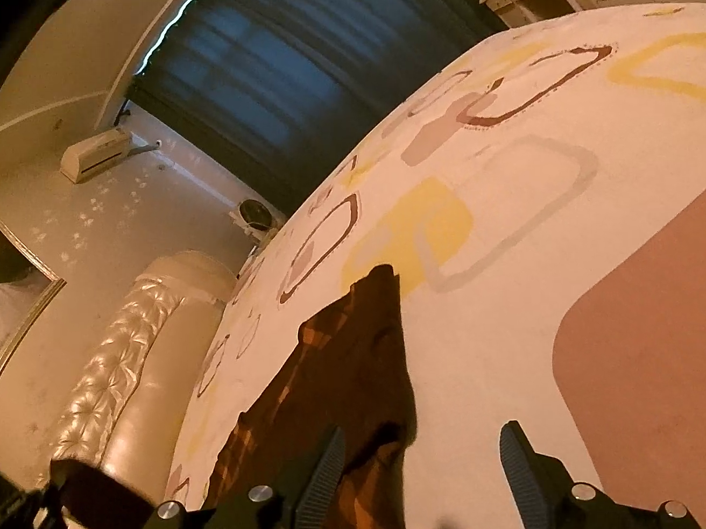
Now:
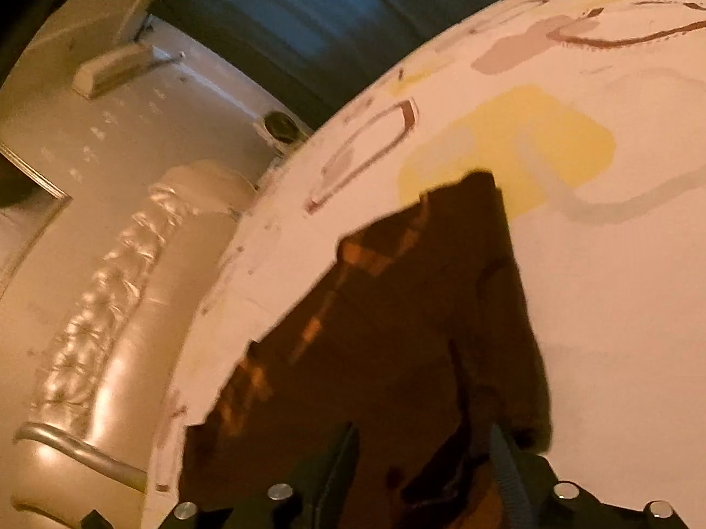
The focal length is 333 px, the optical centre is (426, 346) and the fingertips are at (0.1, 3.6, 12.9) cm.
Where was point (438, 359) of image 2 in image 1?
[353, 400]
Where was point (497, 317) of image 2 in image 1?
[384, 368]
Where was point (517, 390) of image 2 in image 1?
[395, 416]
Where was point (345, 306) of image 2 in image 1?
[303, 374]
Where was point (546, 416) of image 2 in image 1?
[413, 430]
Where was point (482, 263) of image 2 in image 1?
[375, 331]
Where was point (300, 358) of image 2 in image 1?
[275, 416]
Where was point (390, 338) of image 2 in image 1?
[328, 393]
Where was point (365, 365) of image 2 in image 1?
[313, 413]
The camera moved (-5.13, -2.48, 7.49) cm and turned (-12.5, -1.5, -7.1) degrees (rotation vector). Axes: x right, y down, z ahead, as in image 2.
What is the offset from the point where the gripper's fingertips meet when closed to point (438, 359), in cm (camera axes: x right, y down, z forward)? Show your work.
Same point in image 1: (353, 400)
Lens distortion: small
Corrected for the turn = (353, 400) rotated by (12.5, 1.5, 7.1) degrees = (361, 318)
Parallax in x = 361 - 438 = -77 px
Pixels from centre = 361 - 426 = -65 px
Depth = (focal length × move right - pixels from centre × move ahead) / parallax = (333 × (-5.13) - (-65) × 7.49) / (-77) = (-1708.29 - (-486.85)) / (-77) = -1221.44 / (-77) = 15.9 cm
Right of the camera = (x - centre x) × depth / focal length = (438 - 426) × 15.9 / 333 = 0.6 cm
Down from the camera = (y - centre y) × depth / focal length = (359 - 346) × 15.9 / 333 = 0.6 cm
From the fingertips = (right, down, depth) - fingertips = (0.6, 0.6, 15.9) - (0.1, 3.6, 12.9) = (0.5, -3.0, 3.0) cm
Between the fingers? no
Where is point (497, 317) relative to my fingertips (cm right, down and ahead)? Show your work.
Same point in image 1: (384, 368)
Lens distortion: small
Corrected for the turn = (384, 368) rotated by (12.5, 1.5, 7.1) degrees = (395, 290)
Parallax in x = 395 - 497 = -102 px
Pixels from centre = 395 - 426 = -31 px
Depth = (focal length × move right - pixels from centre × move ahead) / parallax = (333 × (-5.13) - (-31) × 7.49) / (-102) = (-1708.29 - (-232.19)) / (-102) = -1476.1 / (-102) = 14.5 cm
Right of the camera = (x - centre x) × depth / focal length = (497 - 426) × 14.5 / 333 = 3.1 cm
Down from the camera = (y - centre y) × depth / focal length = (317 - 346) × 14.5 / 333 = -1.3 cm
From the fingertips = (right, down, depth) - fingertips = (3.1, -1.3, 14.5) - (0.1, 3.6, 12.9) = (3.0, -4.9, 1.6) cm
Between the fingers? no
